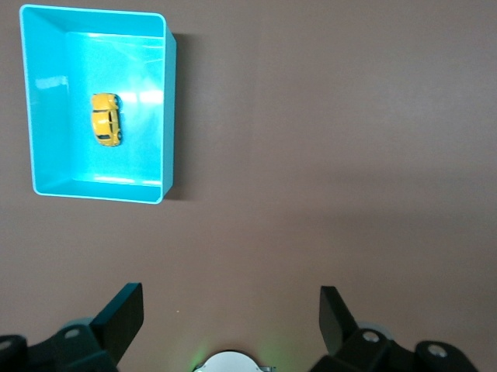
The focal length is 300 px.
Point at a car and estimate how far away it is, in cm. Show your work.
Pixel: (106, 125)
Edges: (103, 93), (108, 146)
Apparent span = √((108 − 103)² + (146 − 93)²) = 53 px
Real span ≈ 10.3 cm
Distance = focal length × real span / apparent span = 300 × 10.3 / 53 = 58.3 cm
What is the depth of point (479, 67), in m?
0.585
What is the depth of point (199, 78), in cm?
60.2
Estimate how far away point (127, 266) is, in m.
0.686
